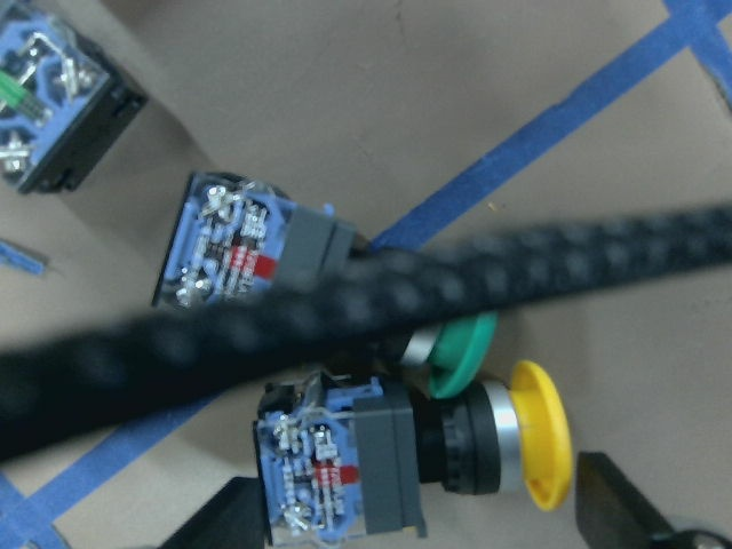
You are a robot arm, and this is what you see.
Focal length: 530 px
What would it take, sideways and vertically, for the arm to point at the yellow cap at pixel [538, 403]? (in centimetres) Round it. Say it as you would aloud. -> Three centimetres to the right / three centimetres up
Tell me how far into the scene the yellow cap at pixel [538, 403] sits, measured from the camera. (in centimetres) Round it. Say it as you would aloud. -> Thirteen centimetres
